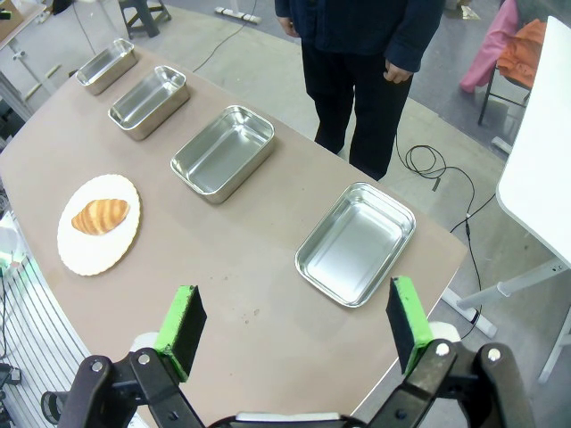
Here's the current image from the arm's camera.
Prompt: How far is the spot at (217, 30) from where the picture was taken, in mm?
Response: approx. 2257 mm

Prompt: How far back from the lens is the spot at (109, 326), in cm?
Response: approx. 51 cm

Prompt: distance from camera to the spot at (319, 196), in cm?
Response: approx. 57 cm

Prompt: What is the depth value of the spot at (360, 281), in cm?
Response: approx. 51 cm

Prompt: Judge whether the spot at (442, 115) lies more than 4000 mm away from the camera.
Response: no

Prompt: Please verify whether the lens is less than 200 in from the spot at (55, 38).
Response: yes

